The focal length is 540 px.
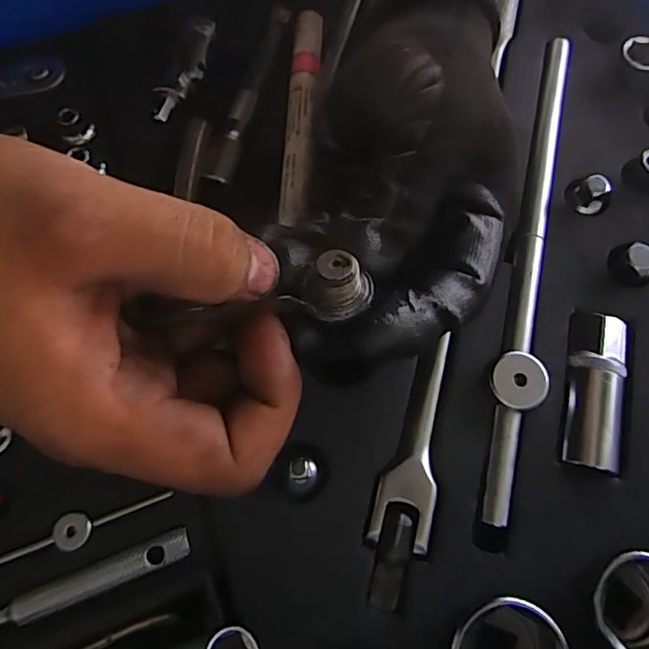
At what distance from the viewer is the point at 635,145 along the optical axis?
248 mm

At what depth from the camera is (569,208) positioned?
24.5 centimetres

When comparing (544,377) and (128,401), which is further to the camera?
(544,377)

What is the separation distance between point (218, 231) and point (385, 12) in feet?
0.47

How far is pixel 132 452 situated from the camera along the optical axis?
0.463ft

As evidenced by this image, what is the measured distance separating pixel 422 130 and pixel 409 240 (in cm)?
3.7

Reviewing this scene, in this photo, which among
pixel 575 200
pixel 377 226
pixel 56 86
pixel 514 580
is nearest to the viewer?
pixel 377 226

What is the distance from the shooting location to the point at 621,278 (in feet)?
0.75

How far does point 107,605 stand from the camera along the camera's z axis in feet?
0.69

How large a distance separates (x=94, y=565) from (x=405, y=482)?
0.12m

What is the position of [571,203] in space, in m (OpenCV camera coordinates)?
(0.118, -0.058, 0.246)

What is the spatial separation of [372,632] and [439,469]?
0.06 metres

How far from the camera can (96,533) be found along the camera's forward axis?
21.7cm

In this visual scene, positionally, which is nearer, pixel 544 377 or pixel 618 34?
pixel 544 377

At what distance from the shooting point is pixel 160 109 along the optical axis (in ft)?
0.91

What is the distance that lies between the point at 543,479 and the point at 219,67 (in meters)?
0.26

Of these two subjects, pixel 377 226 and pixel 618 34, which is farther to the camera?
pixel 618 34

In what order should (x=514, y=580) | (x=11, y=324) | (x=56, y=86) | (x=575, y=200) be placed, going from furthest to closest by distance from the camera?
(x=56, y=86) → (x=575, y=200) → (x=514, y=580) → (x=11, y=324)

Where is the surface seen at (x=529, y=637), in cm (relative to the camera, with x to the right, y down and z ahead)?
(7.6, 11.5, 20.1)

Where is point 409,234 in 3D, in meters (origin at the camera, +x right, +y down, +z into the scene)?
(0.028, -0.030, 0.174)

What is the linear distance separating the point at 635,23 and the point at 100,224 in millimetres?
284

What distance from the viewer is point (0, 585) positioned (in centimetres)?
21.4

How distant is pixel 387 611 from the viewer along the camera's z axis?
0.656ft
